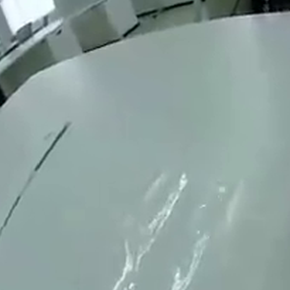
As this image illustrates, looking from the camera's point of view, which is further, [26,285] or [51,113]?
[51,113]

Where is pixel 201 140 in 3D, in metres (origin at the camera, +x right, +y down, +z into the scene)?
(0.070, -0.005, 0.369)

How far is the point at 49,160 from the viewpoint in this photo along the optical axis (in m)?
0.52

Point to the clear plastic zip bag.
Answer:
[166, 256]

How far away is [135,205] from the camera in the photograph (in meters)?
0.33

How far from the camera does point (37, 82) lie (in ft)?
3.52

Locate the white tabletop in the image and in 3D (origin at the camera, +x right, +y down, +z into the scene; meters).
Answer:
[279,108], at (0.169, -0.052, 0.359)

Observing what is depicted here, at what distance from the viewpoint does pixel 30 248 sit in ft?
1.21

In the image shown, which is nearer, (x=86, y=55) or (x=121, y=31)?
(x=86, y=55)

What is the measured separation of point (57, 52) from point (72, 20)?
3.135 feet

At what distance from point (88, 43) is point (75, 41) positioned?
0.90 meters

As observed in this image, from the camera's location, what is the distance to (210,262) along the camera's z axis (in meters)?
0.24

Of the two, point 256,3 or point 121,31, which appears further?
point 121,31

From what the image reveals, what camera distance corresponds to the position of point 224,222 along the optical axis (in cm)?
26.1

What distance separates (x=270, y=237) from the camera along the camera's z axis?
0.747ft

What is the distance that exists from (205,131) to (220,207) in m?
0.13

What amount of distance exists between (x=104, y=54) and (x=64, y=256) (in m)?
0.72

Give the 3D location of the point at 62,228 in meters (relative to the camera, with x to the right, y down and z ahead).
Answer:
(-0.110, 0.096, 0.364)

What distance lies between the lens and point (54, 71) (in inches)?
42.17
